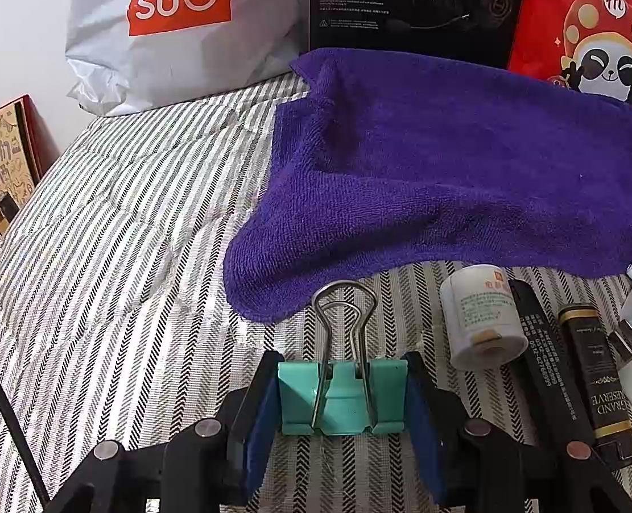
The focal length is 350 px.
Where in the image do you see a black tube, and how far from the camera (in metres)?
[546,362], 0.108 metres

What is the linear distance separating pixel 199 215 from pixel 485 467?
17.3 centimetres

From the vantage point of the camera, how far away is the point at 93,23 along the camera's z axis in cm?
21.0

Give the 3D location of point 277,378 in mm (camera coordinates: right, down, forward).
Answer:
(-12, 38, 104)

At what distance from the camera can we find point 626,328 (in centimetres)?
11.2

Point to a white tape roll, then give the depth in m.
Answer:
(480,316), 0.107 m

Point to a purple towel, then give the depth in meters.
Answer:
(461,174), 0.193 meters

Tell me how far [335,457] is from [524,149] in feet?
0.791

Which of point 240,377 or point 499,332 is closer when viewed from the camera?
point 499,332

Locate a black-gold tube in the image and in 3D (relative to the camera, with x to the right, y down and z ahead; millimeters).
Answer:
(597, 384), at (113, 51, 99)

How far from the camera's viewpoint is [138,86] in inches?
10.30

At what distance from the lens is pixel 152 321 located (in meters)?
0.139

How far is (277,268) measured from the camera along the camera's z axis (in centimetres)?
13.5

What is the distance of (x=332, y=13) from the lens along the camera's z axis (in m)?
0.272

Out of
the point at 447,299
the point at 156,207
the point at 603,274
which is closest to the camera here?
the point at 447,299

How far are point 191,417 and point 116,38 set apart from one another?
0.296 m

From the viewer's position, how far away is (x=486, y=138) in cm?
22.6

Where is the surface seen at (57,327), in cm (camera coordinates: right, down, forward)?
(-13.0, 3.3, 13.7)

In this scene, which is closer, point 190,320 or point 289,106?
point 190,320

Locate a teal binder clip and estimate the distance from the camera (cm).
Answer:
(341,399), 10.3 cm

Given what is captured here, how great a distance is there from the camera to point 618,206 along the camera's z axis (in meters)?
0.179

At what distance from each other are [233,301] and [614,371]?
0.165m
